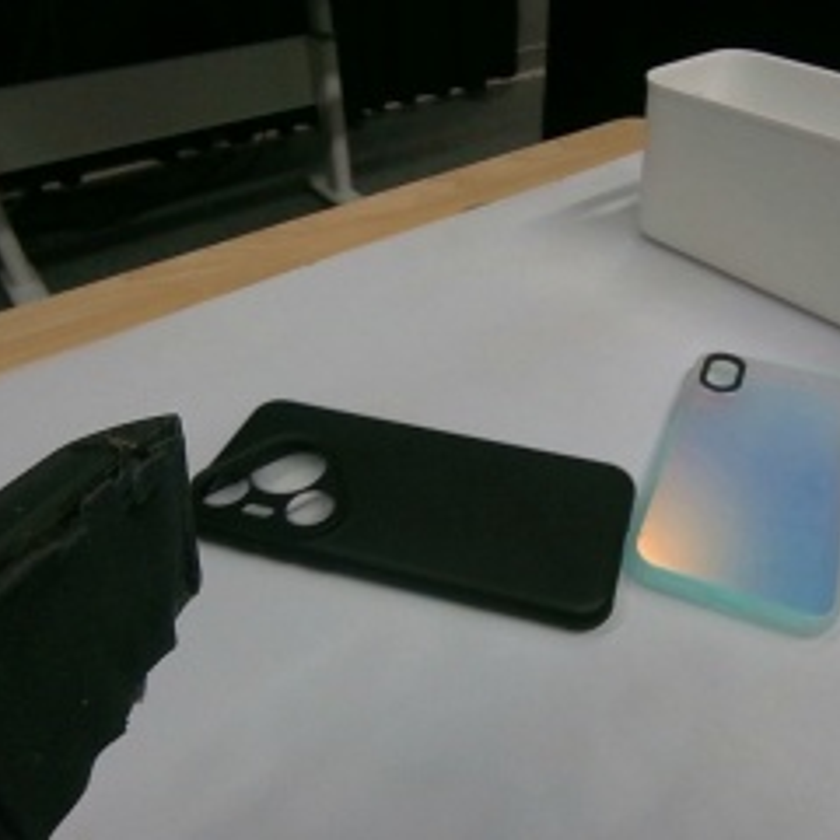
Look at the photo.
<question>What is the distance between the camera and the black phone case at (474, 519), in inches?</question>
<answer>The camera is 11.1 in from the black phone case at (474, 519).</answer>
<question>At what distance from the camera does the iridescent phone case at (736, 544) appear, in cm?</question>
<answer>The iridescent phone case at (736, 544) sits about 28.2 cm away.</answer>
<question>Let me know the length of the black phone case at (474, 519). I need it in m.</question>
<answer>It's about 0.162 m long.</answer>
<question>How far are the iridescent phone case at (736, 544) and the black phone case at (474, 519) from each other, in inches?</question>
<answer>Straight line: 3.9 in.</answer>
